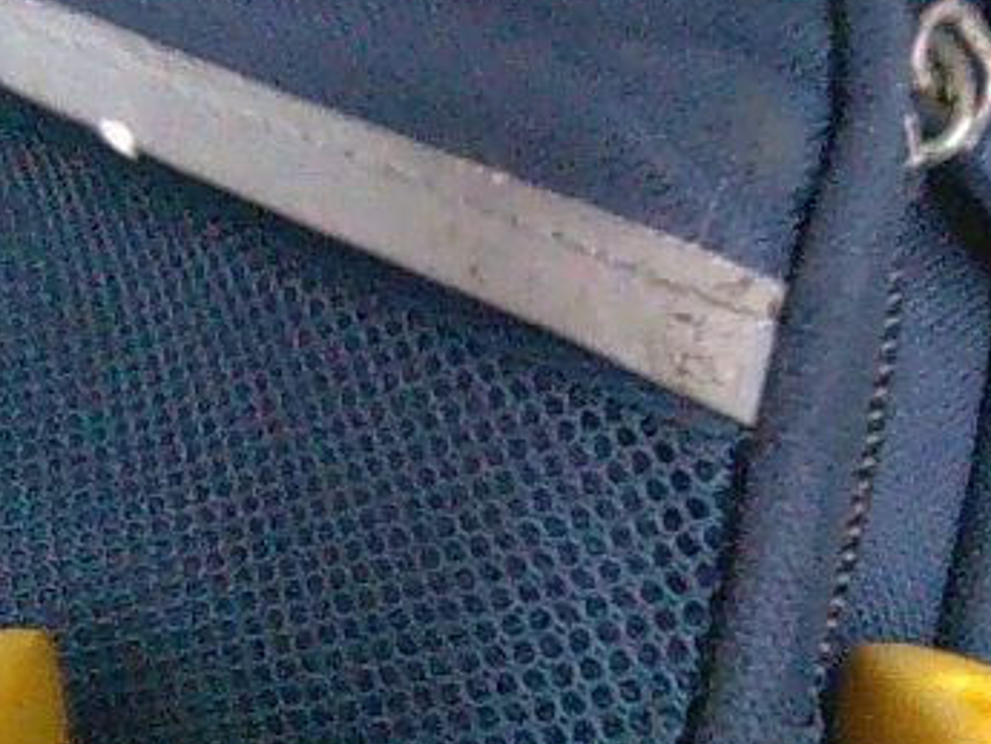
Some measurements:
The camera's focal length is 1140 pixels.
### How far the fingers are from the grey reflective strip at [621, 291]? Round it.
4 cm

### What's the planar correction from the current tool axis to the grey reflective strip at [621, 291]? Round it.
right by 1 cm; up by 3 cm

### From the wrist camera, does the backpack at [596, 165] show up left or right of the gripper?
right

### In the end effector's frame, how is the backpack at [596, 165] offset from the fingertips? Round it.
right by 1 cm; up by 4 cm; forward by 1 cm

